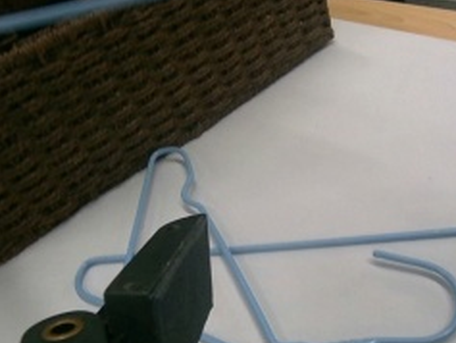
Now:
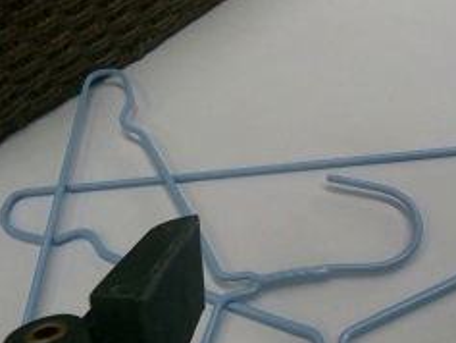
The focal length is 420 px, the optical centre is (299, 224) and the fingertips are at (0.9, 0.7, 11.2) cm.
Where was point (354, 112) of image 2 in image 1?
[397, 190]
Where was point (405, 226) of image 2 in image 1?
[448, 302]
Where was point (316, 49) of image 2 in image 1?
[359, 129]
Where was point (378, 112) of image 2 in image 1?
[419, 190]
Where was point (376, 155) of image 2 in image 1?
[419, 231]
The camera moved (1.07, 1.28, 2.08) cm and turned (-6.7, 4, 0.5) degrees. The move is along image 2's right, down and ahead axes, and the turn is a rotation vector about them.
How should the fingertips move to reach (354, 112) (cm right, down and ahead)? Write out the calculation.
Same point in image 1: (397, 190)
Lens distortion: small
Without the rotation = (397, 190) rotated by (6.7, -4, -0.5) degrees = (367, 140)
Parallax in y = 140 − 112 = 28 px
Pixels from centre = 140 − 224 = -84 px
Depth = (focal length × move down − pixels from centre × move ahead) ÷ parallax = (420 × 1.28 − (-84) × 2.08) ÷ 28 = (537.6 − (-174.72)) ÷ 28 = 712.32 ÷ 28 = 25.4 cm
Right of the camera = (x − centre x) × depth ÷ focal length = (354 − 299) × 25.4 ÷ 420 = 3.3 cm
Down from the camera = (y − centre y) × depth ÷ focal length = (112 − 224) × 25.4 ÷ 420 = -6.8 cm
Offset = (right, down, depth) − fingertips = (3.3, -6.8, 25.4) − (0.9, 0.7, 11.2) = (2.4, -7.5, 14.2) cm
Between the fingers? no
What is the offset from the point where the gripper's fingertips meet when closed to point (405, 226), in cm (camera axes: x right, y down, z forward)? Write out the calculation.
Same point in image 1: (448, 302)
Lens distortion: small
Without the rotation = (448, 302) rotated by (6.7, -4, -0.5) degrees = (414, 250)
Parallax in y = 250 − 226 = 24 px
Pixels from centre = 250 − 224 = 26 px
Depth = (focal length × move down − pixels from centre × move ahead) ÷ parallax = (420 × 1.28 − 26 × 2.08) ÷ 24 = (537.6 − 54.08) ÷ 24 = 483.52 ÷ 24 = 20.1 cm
Right of the camera = (x − centre x) × depth ÷ focal length = (405 − 299) × 20.1 ÷ 420 = 5.1 cm
Down from the camera = (y − centre y) × depth ÷ focal length = (226 − 224) × 20.1 ÷ 420 = 0.1 cm
Offset = (right, down, depth) − fingertips = (5.1, 0.1, 20.1) − (0.9, 0.7, 11.2) = (4.2, -0.6, 8.9) cm
Between the fingers? no
